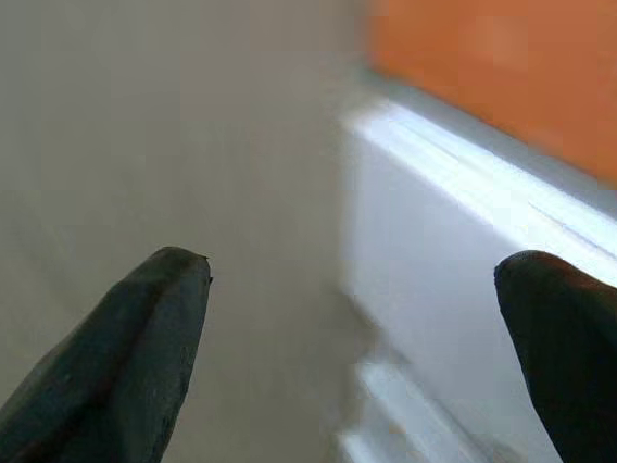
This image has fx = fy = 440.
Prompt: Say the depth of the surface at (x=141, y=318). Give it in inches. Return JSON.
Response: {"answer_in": 2.6}

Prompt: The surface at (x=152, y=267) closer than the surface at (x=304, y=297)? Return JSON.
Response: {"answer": true}

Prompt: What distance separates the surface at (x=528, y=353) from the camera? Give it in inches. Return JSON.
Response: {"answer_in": 3.5}

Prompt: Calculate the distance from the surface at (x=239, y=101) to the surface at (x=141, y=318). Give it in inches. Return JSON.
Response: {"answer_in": 5.7}

